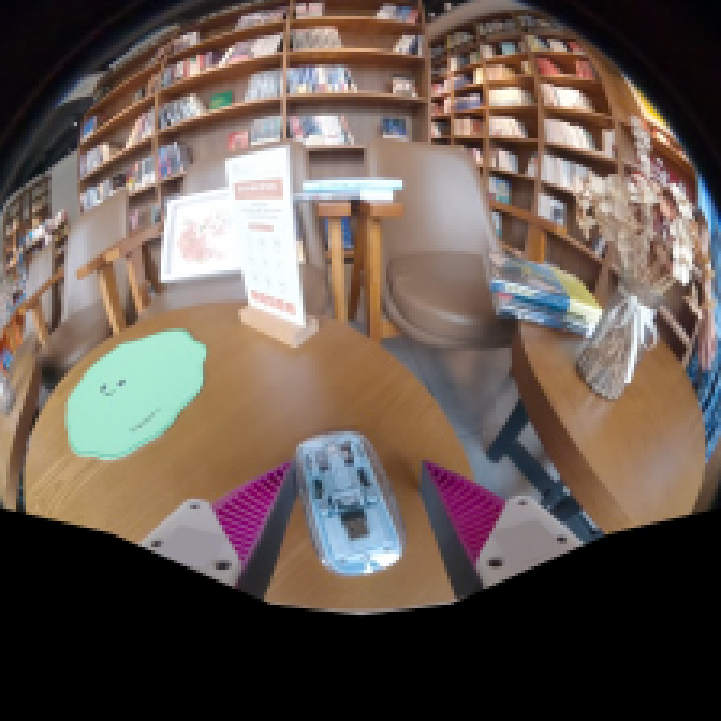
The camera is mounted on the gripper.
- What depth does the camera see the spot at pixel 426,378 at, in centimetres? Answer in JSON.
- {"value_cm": 113.5}
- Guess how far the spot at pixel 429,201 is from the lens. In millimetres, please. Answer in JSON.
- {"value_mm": 827}
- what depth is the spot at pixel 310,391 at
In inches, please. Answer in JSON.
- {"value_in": 10.6}
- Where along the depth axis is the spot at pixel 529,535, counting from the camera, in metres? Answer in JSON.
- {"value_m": 0.070}
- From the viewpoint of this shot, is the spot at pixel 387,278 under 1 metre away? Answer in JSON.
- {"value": true}
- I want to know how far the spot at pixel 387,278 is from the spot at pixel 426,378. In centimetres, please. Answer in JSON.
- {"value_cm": 53.2}
